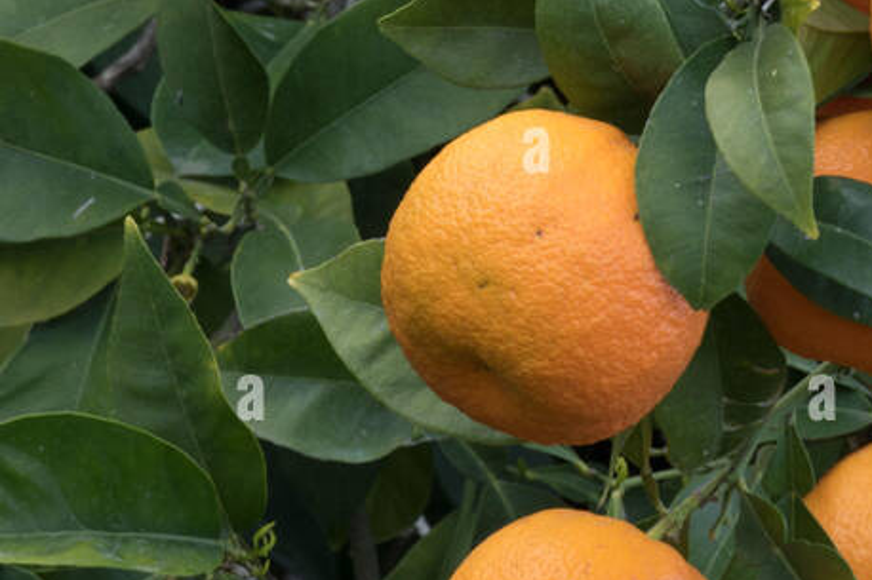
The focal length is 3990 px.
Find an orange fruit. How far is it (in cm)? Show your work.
Pixel: (535, 280)
Opposite edges: (467, 132), (604, 440)
Apparent span = √((604 - 467)² + (440 - 132)²) = 337 px
True span ≈ 7.0 cm
Depth = focal length × true span / apparent span = 3990 × 7.0 / 337 = 82.9 cm
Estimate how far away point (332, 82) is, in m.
1.034
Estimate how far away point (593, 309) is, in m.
0.821
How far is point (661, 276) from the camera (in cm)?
82.8
